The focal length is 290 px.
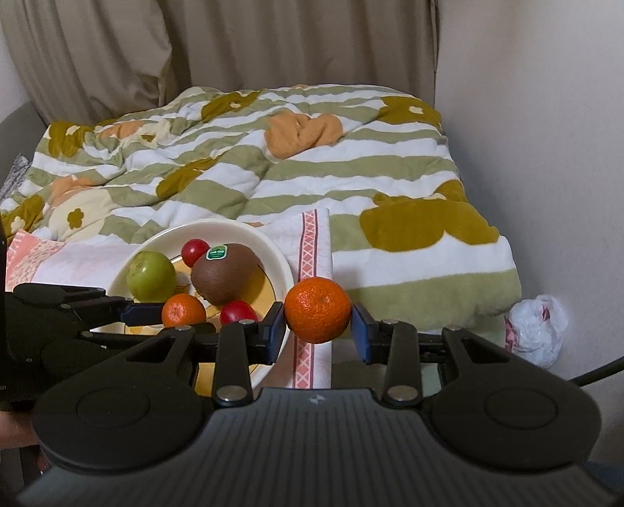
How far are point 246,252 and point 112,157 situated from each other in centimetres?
91.4

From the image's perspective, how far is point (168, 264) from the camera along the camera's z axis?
247 mm

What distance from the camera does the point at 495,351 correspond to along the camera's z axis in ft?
0.229

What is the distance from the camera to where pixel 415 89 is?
1133mm

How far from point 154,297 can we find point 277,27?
1.209 meters

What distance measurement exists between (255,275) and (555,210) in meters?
0.604

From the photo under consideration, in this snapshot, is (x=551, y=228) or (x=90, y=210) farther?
(x=90, y=210)

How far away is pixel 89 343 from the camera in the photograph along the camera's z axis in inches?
4.45

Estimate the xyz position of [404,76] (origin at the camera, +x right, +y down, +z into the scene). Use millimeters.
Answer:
(403, -745, 1135)

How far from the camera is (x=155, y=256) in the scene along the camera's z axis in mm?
242

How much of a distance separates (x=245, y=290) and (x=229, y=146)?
64.4 centimetres

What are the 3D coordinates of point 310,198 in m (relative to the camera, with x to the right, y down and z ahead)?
(-0.012, -0.088, 0.624)

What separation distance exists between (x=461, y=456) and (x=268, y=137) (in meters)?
0.772

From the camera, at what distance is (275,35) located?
40.06 inches

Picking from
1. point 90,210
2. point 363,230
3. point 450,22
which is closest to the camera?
point 363,230

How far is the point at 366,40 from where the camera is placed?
1.034m

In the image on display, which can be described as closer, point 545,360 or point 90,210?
point 545,360

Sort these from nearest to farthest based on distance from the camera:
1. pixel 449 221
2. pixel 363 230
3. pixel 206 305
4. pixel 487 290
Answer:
pixel 206 305, pixel 487 290, pixel 449 221, pixel 363 230

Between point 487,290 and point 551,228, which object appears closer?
point 487,290

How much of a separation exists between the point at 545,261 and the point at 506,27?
581mm

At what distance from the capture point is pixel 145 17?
0.776m

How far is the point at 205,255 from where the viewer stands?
0.803 ft

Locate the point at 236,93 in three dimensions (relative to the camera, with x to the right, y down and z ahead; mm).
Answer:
(-326, -604, 1069)
